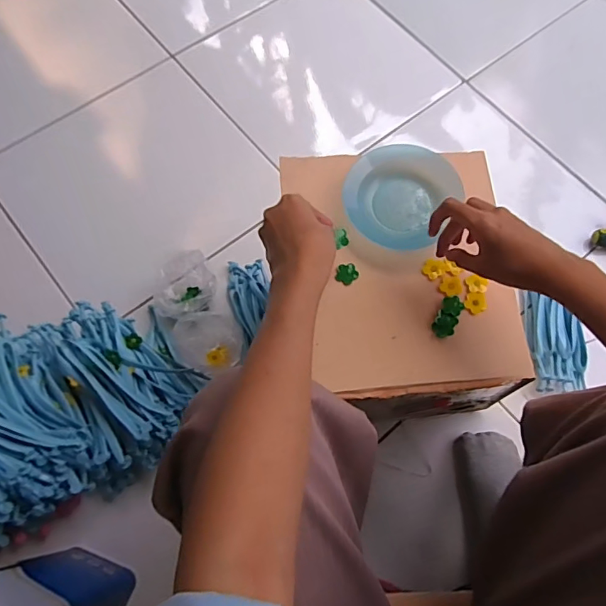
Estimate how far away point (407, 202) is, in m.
0.53
